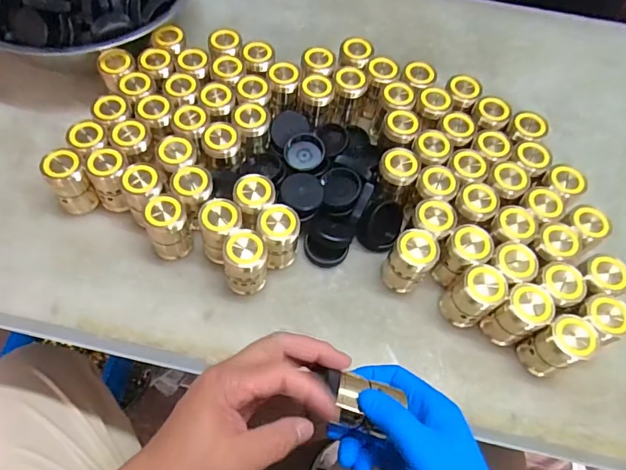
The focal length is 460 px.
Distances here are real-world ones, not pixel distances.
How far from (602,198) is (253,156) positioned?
15.59 inches

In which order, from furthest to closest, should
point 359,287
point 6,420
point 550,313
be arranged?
point 6,420 → point 359,287 → point 550,313

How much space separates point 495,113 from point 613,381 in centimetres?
28.0

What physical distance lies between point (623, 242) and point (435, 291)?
226mm

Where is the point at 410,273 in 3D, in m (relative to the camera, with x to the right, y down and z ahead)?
(0.087, 0.035, 0.421)

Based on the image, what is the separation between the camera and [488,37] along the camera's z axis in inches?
24.91

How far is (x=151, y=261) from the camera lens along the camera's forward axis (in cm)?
44.5

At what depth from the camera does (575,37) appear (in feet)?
2.12

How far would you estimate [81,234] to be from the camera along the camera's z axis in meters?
0.45

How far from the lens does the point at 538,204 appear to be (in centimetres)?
44.8

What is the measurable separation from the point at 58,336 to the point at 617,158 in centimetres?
63.1

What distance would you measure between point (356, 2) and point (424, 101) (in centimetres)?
23.1

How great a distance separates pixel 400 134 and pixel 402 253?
0.14 m

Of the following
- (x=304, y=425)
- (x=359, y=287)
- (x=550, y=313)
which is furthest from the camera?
(x=359, y=287)

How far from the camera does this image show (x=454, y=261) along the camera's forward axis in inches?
16.91

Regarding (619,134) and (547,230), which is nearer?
(547,230)

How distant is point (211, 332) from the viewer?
42.1cm

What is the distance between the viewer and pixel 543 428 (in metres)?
0.41

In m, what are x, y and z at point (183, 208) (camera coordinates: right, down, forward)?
(-0.117, -0.024, 0.409)

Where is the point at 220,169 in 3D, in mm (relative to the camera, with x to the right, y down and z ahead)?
(-96, -68, 470)

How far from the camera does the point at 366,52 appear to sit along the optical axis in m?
0.52

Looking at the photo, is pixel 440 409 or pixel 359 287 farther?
pixel 359 287
